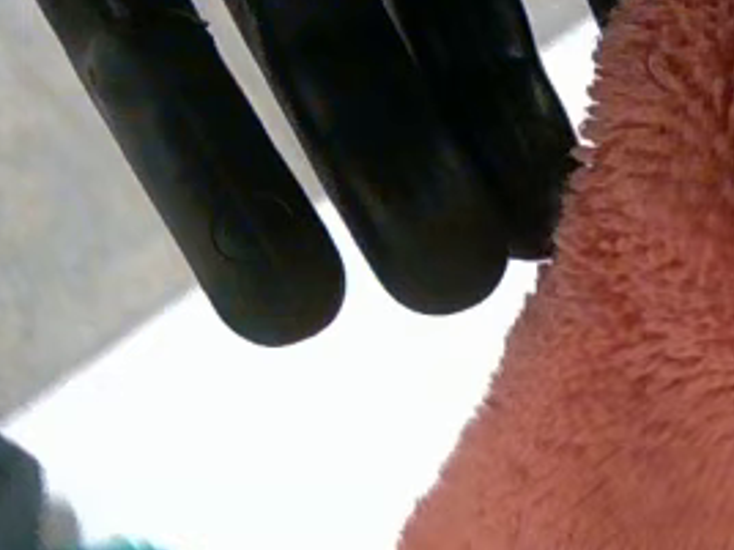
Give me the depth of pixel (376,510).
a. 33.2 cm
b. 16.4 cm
a.
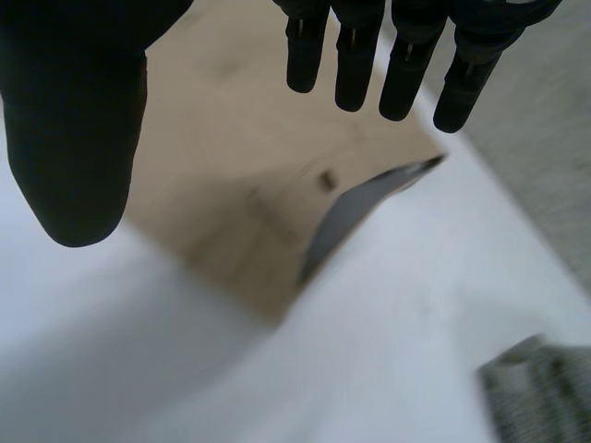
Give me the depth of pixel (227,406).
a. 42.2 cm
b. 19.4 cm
b.
